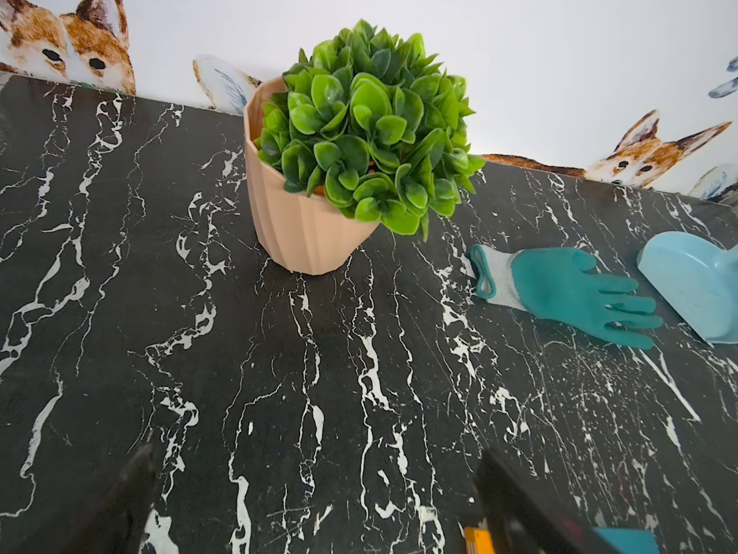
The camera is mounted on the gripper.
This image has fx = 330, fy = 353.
Question: what is distance between the surface at x=510, y=48 and the surface at x=553, y=69
A rough figure will do.
Answer: 0.07 m

Question: How far is it from the surface at x=529, y=455 over to the surface at x=375, y=220? A rough figure will do.
Answer: 0.25 m

Question: So which is further, the surface at x=375, y=220 or the surface at x=529, y=455?
Answer: the surface at x=529, y=455

Question: Answer this for the image: the surface at x=334, y=192 closer to the camera than the surface at x=510, y=48? Write 1 for yes and 0 for no.
Answer: 1

Question: depth of the surface at x=76, y=461
A rough figure will do.
Answer: 0.19 m

